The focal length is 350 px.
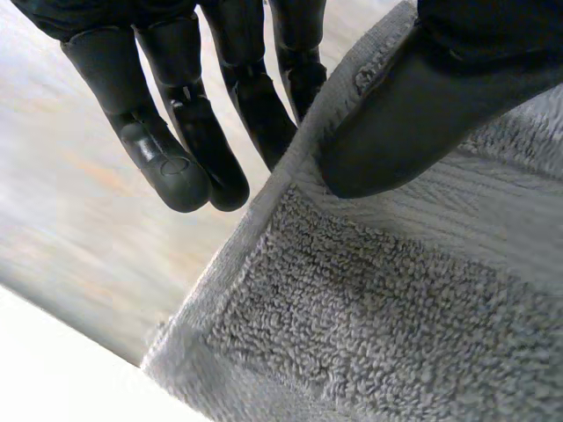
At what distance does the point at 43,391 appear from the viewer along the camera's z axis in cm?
47.6

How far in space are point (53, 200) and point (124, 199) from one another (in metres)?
0.11

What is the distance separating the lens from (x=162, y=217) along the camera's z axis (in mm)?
522

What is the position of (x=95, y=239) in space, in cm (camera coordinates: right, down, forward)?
(-28.5, 3.9, 52.4)

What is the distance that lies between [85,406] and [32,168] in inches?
14.13

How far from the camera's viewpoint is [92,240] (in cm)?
52.3

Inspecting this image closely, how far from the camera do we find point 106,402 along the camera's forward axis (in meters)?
0.49

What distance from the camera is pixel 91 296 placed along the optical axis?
0.52 metres

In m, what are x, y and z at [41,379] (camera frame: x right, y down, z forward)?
(-0.337, 0.232, 0.480)

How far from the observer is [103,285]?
1.702ft

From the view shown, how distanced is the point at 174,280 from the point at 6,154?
1.041 ft

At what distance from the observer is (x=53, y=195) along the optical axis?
1.711 feet

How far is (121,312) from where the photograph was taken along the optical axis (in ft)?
1.71

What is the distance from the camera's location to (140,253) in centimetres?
52.1

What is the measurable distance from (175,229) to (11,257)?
246 mm

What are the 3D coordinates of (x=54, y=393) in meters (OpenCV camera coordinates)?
(-0.319, 0.252, 0.480)

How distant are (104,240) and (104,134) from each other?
0.541ft

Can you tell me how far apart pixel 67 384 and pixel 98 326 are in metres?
0.08
